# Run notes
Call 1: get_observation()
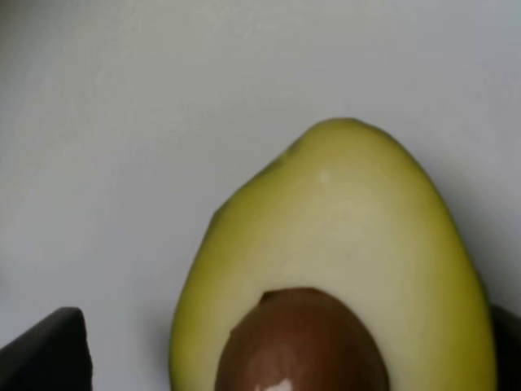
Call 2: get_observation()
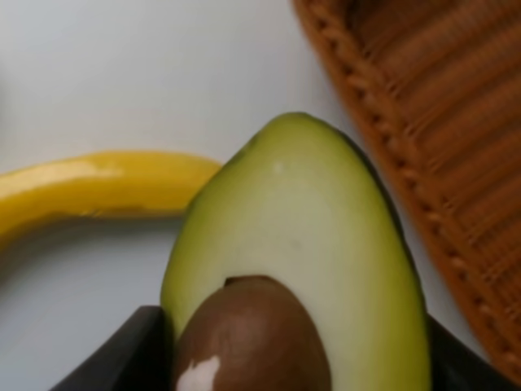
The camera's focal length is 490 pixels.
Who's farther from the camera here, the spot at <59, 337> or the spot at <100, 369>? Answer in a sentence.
When the spot at <59, 337> and the spot at <100, 369> are compared by camera distance, the farther is the spot at <59, 337>.
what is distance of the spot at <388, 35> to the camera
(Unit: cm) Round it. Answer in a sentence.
The spot at <388, 35> appears at a camera distance of 27 centimeters.
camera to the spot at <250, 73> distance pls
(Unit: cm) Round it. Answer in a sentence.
The distance between the camera and the spot at <250, 73> comes out to 27 centimeters.
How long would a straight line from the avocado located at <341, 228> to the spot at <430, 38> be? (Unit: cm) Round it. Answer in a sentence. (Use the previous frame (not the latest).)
The avocado located at <341, 228> and the spot at <430, 38> are 5 centimeters apart.
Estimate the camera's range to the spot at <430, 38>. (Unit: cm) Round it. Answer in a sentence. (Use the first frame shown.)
Looking through the camera, the spot at <430, 38> is about 11 centimeters away.
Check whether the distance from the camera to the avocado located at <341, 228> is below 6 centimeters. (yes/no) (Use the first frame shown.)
no
